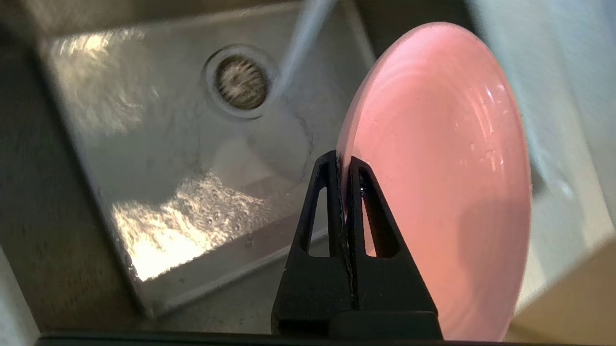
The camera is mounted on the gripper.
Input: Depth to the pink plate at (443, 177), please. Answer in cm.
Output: 22.7
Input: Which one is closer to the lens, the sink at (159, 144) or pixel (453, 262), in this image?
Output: pixel (453, 262)
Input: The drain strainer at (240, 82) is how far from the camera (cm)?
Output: 49.3
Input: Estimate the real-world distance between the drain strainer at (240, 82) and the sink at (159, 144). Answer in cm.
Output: 15.5
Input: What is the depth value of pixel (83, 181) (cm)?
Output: 40.9
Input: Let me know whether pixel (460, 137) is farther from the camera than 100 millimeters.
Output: Yes.
